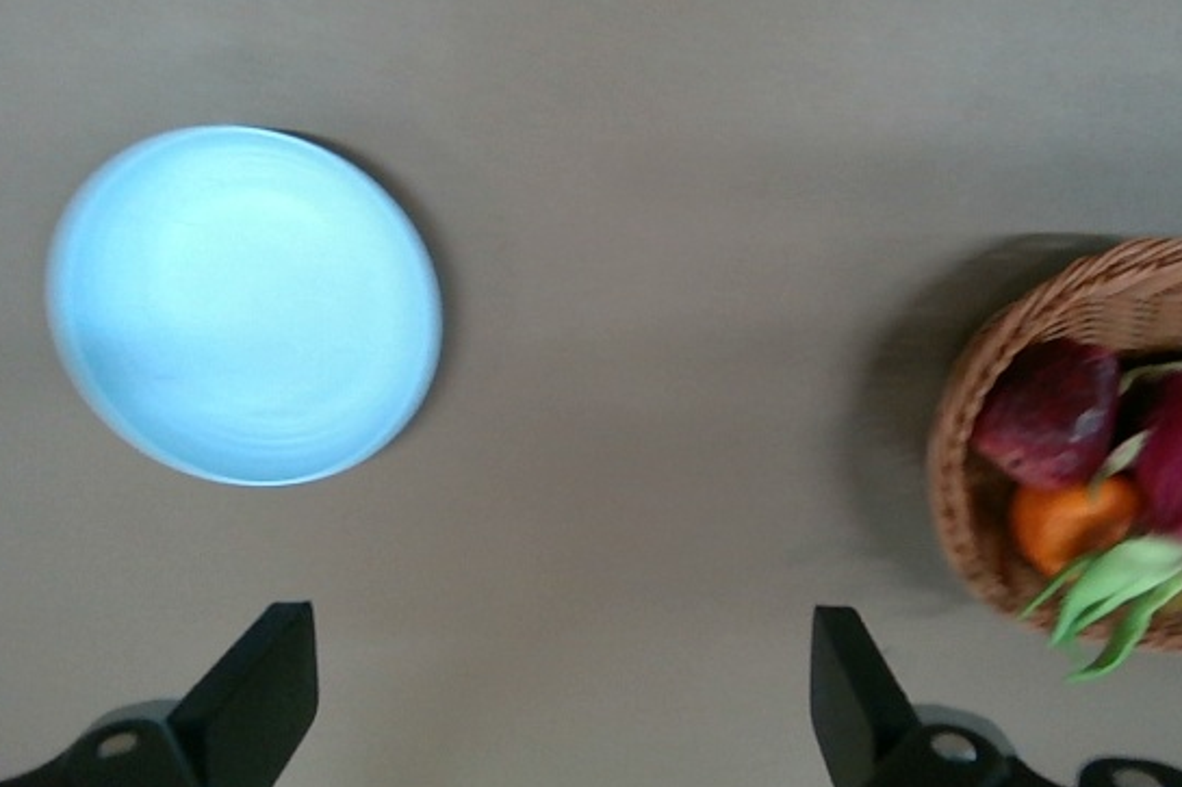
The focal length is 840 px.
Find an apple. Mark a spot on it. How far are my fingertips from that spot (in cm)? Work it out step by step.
Where the fingertips would meet: at (563, 654), depth ≈ 16.4 cm
Apple: at (1046, 417), depth ≈ 44.3 cm
Forward = object depth - fingertip depth = 44.3 - 16.4 = 27.9 cm
Right of the fingertips ≈ 23.8 cm
Down from the fingertips ≈ -2.0 cm
Distance = sqrt(forward^2 + right^2 + down^2) = sqrt(27.9^2 + 23.8^2 + (-2.0)^2) = 36.7 cm
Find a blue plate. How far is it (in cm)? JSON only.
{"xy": [239, 306], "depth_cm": 46.5}
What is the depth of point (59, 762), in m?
0.10
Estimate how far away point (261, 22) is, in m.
0.43
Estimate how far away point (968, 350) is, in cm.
47.4
